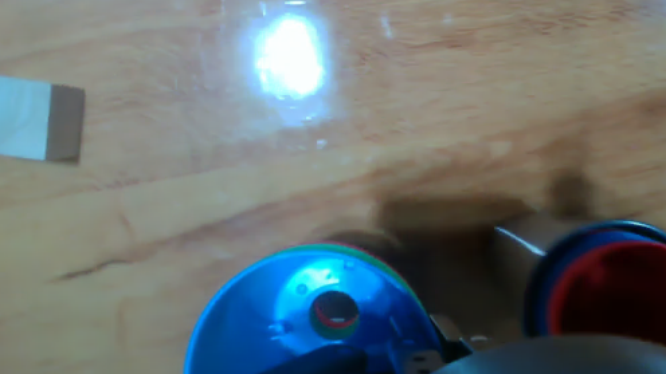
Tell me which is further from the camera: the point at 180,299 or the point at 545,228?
the point at 180,299

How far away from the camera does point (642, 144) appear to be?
42.8 centimetres

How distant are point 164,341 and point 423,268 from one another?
0.640ft

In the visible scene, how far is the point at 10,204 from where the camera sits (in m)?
0.426

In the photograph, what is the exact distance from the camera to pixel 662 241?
0.301m

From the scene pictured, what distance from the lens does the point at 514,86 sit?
0.422 metres

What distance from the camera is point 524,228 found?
391 millimetres

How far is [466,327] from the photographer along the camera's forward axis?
443 mm

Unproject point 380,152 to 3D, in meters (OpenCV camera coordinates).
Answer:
(0.033, -0.024, 0.426)

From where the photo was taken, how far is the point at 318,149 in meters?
0.425

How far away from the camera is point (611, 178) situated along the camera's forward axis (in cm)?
43.0

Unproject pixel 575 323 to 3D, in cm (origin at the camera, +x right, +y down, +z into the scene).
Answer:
(14.2, 8.0, 36.0)

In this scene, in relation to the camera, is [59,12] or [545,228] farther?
[59,12]

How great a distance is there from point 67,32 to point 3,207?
131 mm

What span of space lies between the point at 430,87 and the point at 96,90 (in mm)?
231

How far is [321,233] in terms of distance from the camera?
17.02 inches

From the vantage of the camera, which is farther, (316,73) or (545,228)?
(316,73)

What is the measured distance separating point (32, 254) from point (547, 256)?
345 mm

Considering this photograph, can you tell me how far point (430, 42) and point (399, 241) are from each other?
14.1 cm

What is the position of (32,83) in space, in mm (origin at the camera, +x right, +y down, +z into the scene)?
(-182, -63, 366)

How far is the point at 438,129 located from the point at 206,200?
17.1cm
